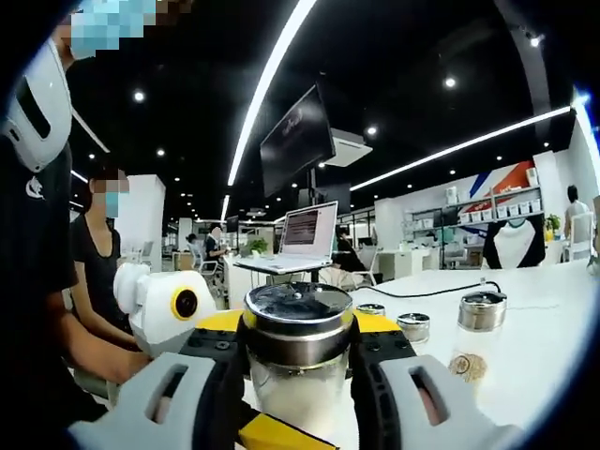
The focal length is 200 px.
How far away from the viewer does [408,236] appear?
5.00 metres

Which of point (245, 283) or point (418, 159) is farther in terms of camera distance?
point (418, 159)

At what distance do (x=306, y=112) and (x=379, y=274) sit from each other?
380.7 centimetres

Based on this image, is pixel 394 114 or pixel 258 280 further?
pixel 394 114

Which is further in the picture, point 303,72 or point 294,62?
point 303,72

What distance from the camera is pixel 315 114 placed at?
2.246 feet

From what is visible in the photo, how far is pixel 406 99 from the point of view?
7.236 feet

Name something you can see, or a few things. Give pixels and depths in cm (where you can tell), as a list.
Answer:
- person (38, 281)
- laptop (305, 234): 88.2 cm
- steel lid (299, 314): 8.1 cm

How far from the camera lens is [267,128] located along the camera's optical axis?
3.21m

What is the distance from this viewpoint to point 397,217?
207.11 inches

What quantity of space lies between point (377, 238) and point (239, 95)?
16.658 ft

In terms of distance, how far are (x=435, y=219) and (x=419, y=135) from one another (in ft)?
5.54

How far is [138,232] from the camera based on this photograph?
335.6cm

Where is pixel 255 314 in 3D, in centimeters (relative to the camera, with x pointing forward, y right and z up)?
(8.1, -1.9, -4.0)

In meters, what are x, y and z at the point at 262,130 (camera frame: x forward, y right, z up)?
(3.247, -0.631, 1.689)

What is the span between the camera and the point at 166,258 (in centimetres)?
537.8

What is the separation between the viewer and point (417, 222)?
190.48 inches

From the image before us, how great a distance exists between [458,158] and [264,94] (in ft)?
15.39
